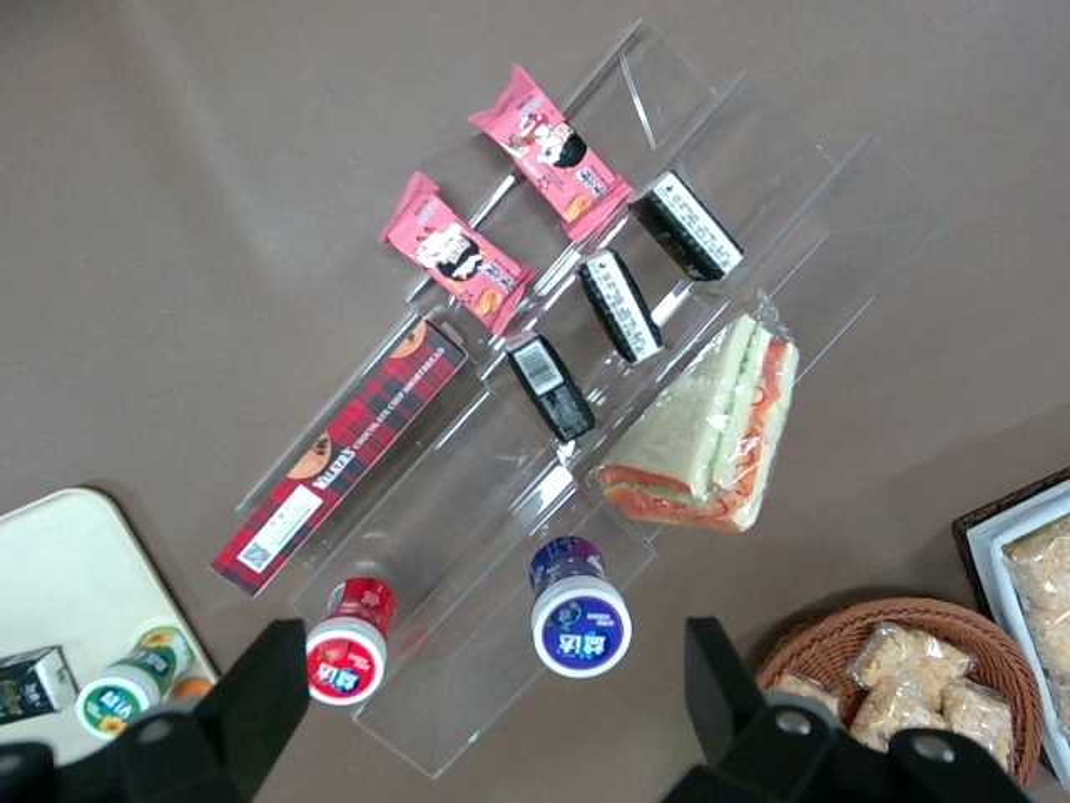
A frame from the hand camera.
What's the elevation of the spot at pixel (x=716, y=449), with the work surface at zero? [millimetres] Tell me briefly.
Measured up from the work surface, the spot at pixel (x=716, y=449) is at 236 mm.
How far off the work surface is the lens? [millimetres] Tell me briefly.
The lens's height over the work surface is 556 mm.
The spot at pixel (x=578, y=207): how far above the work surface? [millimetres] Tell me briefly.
The spot at pixel (x=578, y=207) is 65 mm above the work surface.
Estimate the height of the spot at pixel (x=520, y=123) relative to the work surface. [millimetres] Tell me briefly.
Measured up from the work surface, the spot at pixel (x=520, y=123) is at 68 mm.
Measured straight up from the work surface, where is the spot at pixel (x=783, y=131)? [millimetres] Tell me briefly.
The spot at pixel (x=783, y=131) is 0 mm above the work surface.
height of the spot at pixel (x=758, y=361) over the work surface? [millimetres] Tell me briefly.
The spot at pixel (x=758, y=361) is 177 mm above the work surface.
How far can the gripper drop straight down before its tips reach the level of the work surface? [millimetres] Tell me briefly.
To bring its tips level with the work surface, the hand must descend 413 mm.
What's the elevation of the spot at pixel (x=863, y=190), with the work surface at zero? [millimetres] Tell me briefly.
Relative to the work surface, the height of the spot at pixel (x=863, y=190) is 0 mm.
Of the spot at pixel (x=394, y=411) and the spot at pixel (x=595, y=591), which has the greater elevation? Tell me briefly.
The one that's higher is the spot at pixel (x=595, y=591).
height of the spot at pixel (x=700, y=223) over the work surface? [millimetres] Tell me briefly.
Measured up from the work surface, the spot at pixel (x=700, y=223) is at 143 mm.
